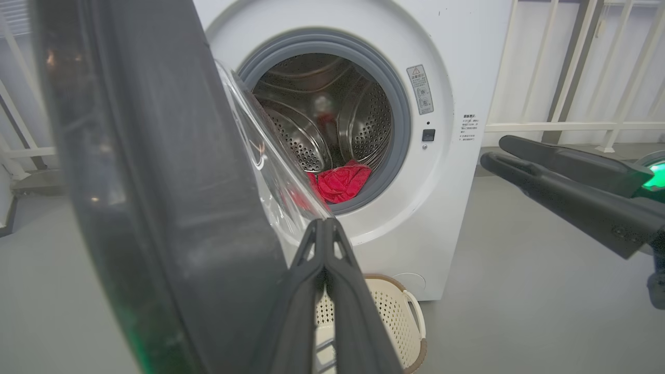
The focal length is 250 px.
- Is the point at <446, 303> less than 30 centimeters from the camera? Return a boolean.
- false
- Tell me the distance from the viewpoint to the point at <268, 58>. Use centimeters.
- about 40.1 centimeters
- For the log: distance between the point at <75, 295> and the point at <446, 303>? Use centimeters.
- about 116.5 centimeters
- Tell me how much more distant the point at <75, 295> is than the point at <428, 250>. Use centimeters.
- about 20.0 centimeters
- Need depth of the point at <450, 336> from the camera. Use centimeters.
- about 62.3 centimeters
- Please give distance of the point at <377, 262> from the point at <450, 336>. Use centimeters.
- about 26.8 centimeters
